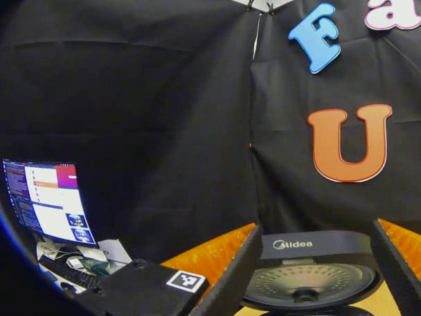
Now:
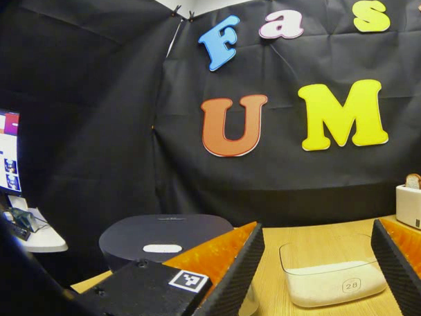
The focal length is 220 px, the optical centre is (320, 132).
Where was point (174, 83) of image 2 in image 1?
[268, 91]
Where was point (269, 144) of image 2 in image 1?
[396, 167]
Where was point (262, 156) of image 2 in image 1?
[387, 181]
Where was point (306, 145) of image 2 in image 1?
out of view
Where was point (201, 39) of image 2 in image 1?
[291, 35]
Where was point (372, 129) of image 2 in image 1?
out of view
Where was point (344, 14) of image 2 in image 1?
out of view
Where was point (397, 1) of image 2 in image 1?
out of view
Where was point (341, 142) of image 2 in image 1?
out of view
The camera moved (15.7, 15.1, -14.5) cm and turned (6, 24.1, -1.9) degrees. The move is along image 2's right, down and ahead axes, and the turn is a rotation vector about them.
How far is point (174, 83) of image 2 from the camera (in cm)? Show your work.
Same point in image 1: (268, 91)
Lens distortion: too large to triangulate
Depth: about 89.7 cm
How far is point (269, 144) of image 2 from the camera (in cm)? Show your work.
Same point in image 1: (396, 167)
Lens distortion: too large to triangulate
Depth: about 83.2 cm
